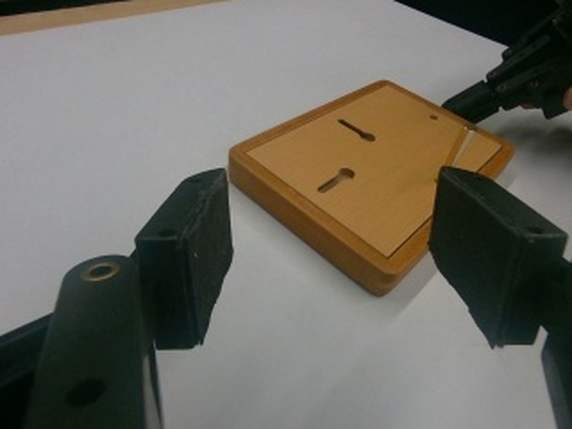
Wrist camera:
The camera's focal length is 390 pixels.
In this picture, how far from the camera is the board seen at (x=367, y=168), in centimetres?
22.6 centimetres.
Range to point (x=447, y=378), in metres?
0.163 metres.
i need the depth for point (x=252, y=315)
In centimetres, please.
17.4 centimetres.
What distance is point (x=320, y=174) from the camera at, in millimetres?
217 millimetres.
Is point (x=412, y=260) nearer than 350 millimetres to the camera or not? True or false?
True.
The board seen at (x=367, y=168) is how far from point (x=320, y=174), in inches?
1.2 inches.
